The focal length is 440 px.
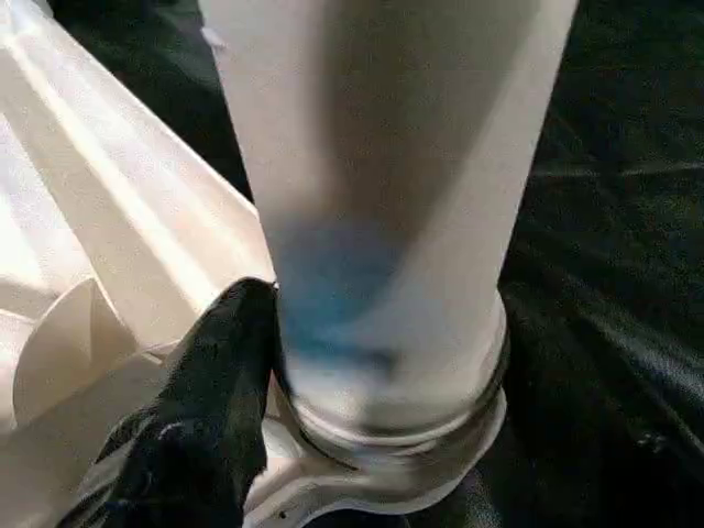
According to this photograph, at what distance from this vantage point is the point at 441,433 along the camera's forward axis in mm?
95

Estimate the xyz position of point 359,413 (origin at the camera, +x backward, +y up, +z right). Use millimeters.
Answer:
(-95, -32, 2)

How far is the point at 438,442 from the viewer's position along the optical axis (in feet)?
0.316

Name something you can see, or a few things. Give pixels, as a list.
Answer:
- round socket (384, 463)

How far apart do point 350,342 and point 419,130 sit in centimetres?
4.4

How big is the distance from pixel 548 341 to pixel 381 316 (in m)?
0.034

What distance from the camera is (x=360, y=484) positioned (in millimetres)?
104

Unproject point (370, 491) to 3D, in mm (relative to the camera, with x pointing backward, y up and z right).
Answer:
(-103, -53, 5)

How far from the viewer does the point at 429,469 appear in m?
0.099

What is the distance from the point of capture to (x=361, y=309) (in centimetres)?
7.7

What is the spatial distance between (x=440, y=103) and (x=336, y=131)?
13 mm

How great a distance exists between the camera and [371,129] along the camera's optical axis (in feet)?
0.180

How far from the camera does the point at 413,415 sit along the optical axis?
0.093 meters

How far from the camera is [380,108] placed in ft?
0.174
